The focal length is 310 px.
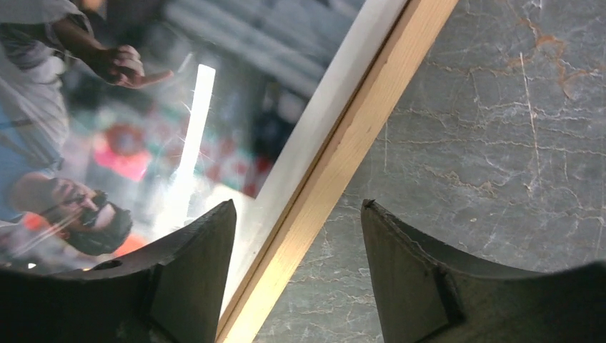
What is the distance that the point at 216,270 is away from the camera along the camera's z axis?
113 millimetres

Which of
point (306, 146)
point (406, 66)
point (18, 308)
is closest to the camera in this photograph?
point (18, 308)

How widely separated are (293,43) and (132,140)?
0.10m

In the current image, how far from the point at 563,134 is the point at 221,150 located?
19.6 cm

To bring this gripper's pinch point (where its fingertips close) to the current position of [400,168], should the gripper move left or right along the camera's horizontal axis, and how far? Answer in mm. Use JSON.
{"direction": "right", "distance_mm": 59}

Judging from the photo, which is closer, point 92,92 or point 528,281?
point 528,281

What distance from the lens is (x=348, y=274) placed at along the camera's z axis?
0.20 metres

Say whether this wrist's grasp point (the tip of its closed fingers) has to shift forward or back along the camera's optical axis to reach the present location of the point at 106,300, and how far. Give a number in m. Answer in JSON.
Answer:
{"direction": "back", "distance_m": 0.099}

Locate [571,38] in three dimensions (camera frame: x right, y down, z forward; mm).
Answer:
(142, -71, 162)

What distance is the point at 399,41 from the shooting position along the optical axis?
0.470 feet

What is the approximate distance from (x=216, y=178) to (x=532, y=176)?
0.613 ft

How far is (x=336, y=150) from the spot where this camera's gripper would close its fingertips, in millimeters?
34

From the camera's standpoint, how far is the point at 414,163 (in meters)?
0.18

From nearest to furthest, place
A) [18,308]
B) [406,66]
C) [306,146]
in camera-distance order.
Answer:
[18,308]
[406,66]
[306,146]

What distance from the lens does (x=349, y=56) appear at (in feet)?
0.51

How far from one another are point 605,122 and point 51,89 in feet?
0.98

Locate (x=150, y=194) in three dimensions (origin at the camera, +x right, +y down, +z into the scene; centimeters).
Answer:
(-8.3, 1.2, 17.0)

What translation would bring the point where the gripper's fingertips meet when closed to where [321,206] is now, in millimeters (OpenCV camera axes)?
(12, 1, 14)

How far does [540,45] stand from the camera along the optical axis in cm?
16.2

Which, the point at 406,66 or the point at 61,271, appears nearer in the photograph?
the point at 406,66

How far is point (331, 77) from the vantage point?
15.7cm

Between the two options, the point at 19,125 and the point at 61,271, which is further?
the point at 61,271

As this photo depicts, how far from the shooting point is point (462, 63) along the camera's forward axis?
0.16 metres

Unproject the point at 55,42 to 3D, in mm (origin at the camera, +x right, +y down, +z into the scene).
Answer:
(-116, -61, 144)

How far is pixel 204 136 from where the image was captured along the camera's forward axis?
162 mm

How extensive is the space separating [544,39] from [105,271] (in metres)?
0.21

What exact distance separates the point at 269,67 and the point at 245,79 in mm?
13
